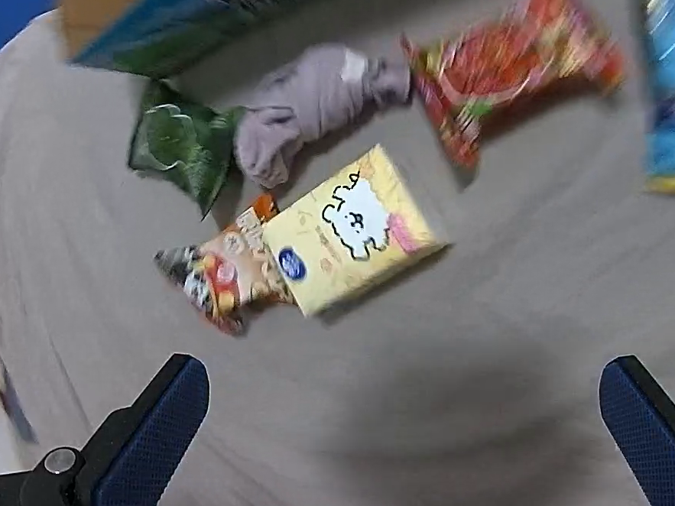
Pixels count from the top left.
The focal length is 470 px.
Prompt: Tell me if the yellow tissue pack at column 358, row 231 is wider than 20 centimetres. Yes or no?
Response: no

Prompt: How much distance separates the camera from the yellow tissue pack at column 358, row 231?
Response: 291 millimetres

